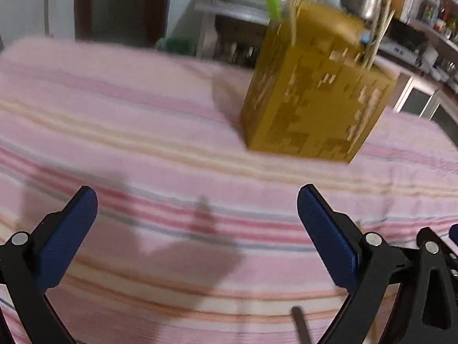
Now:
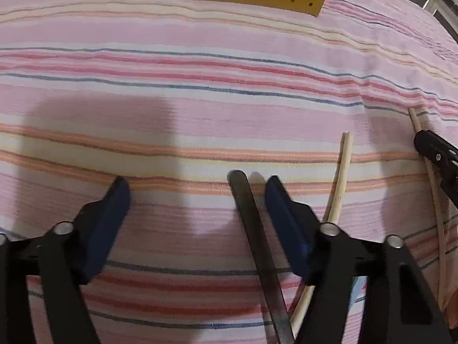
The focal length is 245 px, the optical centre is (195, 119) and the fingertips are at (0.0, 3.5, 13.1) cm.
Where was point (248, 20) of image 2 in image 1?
[301, 178]
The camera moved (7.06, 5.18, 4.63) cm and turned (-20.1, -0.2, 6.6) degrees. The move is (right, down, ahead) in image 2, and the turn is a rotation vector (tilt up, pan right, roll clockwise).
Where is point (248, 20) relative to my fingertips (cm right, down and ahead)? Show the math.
In image 1: (301, 178)
Lens distortion: too large to triangulate
Depth by eye ~ 20.2 cm
Right of the camera ~ 4.7 cm
Down from the camera ~ -8.8 cm
From the fingertips = (right, down, depth) - fingertips = (4.7, -8.8, 20.2) - (0.0, 3.5, 13.1) = (4.7, -12.3, 7.1) cm
Between the fingers? no
